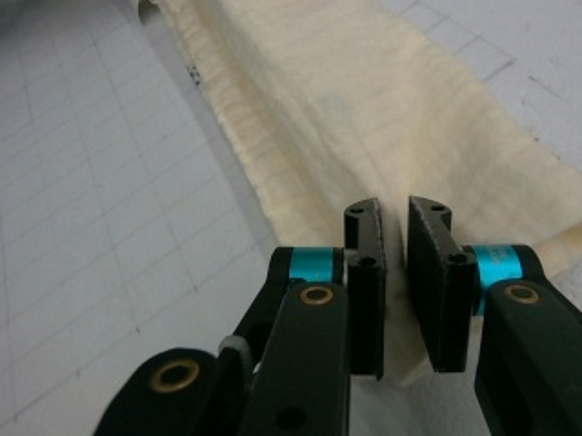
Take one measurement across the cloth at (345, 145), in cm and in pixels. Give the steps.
Actual size ≈ 8.3 cm
Opposite edges: (262, 210), (457, 59)
Size in the image = √((457 - 262)² + (210 - 59)²) = 247 px
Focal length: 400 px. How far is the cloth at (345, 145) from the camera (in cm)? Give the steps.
Depth = focal length × actual size / size in the image = 400 × 8.3 / 247 = 13.4 cm
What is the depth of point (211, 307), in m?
0.13
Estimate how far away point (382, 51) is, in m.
0.15
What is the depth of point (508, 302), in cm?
6.4
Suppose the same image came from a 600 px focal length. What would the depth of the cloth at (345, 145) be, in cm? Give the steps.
Depth = focal length × actual size / size in the image = 600 × 8.3 / 247 = 20.2 cm
